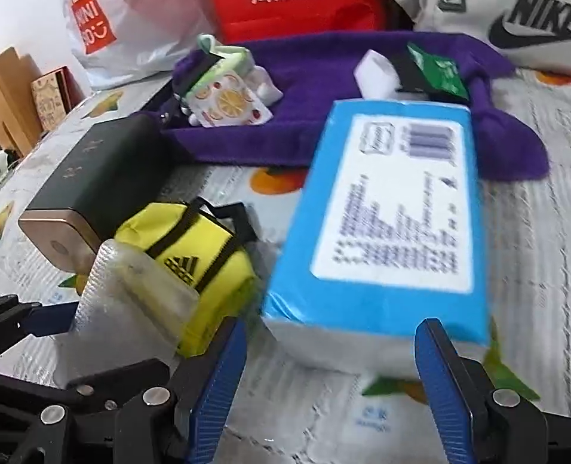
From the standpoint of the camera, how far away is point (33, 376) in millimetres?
205

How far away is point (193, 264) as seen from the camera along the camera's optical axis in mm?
219

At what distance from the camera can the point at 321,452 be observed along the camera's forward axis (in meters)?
0.146

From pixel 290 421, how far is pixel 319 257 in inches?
3.21

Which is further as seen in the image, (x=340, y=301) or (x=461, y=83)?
(x=461, y=83)

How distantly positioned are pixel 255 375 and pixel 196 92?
25.8 centimetres

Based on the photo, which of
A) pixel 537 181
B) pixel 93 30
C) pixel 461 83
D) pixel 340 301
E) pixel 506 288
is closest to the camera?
pixel 340 301

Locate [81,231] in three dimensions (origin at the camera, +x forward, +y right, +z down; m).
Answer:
(0.223, -0.140, 0.000)

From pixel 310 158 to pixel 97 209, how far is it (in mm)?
160

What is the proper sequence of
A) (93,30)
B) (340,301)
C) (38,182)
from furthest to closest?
(93,30) → (38,182) → (340,301)

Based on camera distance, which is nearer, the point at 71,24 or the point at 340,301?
the point at 340,301

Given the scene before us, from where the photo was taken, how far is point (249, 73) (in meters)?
0.345

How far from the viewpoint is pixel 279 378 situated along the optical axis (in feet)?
0.577

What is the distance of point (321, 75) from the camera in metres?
0.381

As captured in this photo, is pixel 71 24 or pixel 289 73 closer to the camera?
pixel 289 73

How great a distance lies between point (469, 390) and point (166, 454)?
0.070 metres

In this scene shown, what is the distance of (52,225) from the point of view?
0.728 feet

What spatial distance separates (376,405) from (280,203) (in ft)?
0.507

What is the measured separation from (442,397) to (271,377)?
4.41 inches

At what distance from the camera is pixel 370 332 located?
127mm

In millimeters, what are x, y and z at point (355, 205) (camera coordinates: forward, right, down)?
(164, 32, -12)

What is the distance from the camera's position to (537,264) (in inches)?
7.11

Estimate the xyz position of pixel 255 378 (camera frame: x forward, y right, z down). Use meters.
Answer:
(0.179, -0.017, 0.075)
